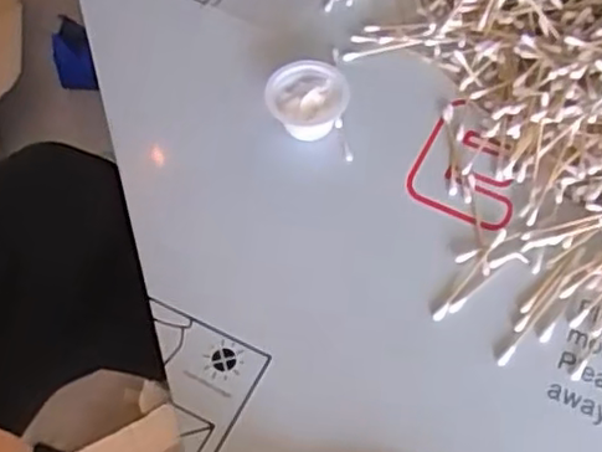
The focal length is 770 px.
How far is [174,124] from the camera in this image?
54.1cm

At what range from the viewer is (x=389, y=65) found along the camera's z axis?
1.816 feet

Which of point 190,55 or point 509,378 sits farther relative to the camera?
point 190,55

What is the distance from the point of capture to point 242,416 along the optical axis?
42.7 cm

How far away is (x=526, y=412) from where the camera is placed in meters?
0.422

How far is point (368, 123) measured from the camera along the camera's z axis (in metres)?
0.523

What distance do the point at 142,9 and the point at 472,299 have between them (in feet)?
1.078

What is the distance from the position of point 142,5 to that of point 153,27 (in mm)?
25

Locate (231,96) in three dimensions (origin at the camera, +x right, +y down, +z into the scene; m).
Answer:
(-0.049, -0.091, 0.541)

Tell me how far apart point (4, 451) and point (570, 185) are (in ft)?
1.156

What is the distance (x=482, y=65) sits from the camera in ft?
1.731

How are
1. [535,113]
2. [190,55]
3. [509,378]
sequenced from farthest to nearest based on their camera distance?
[190,55] > [535,113] > [509,378]

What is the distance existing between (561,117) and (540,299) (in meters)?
0.118

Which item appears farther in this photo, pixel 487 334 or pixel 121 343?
pixel 121 343

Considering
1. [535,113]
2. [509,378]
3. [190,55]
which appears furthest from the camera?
[190,55]

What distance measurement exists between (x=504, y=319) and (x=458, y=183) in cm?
9.7

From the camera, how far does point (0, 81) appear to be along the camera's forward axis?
1.183 m

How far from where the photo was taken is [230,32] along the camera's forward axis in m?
0.567

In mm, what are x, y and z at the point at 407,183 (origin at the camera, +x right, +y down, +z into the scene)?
(69, -28, 498)

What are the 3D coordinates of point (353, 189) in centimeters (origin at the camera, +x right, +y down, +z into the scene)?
(3.4, -2.4, 50.2)

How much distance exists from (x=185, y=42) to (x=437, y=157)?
0.204 metres

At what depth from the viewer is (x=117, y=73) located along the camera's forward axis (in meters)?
0.559

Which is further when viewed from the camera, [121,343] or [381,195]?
[121,343]
